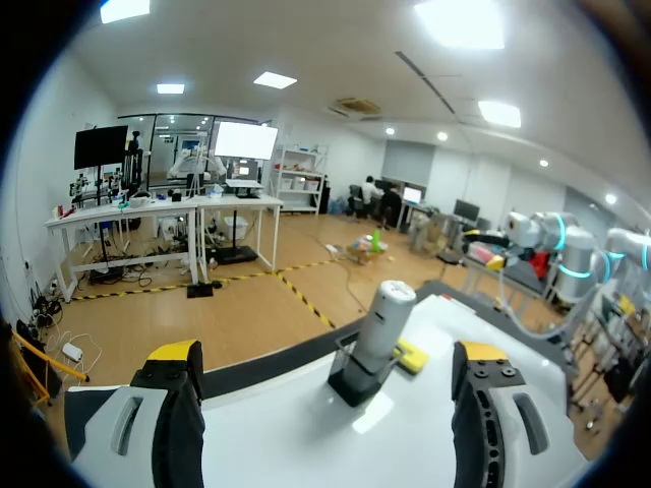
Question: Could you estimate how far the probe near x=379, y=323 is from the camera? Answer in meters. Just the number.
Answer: 0.23

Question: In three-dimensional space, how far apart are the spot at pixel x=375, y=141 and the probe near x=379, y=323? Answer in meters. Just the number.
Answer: 6.05

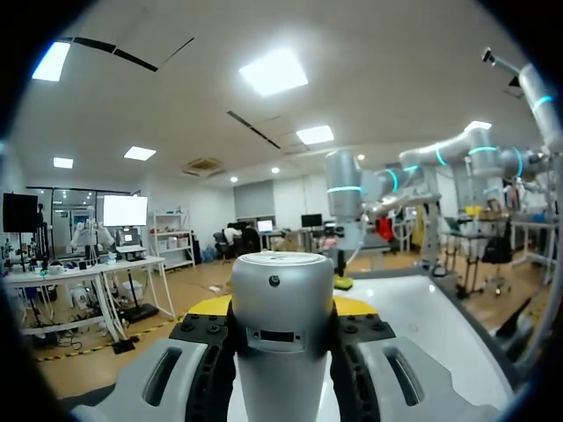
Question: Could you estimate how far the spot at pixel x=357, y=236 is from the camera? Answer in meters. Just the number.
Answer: 0.50

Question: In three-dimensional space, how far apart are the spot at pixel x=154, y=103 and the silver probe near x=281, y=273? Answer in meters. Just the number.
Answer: 2.73

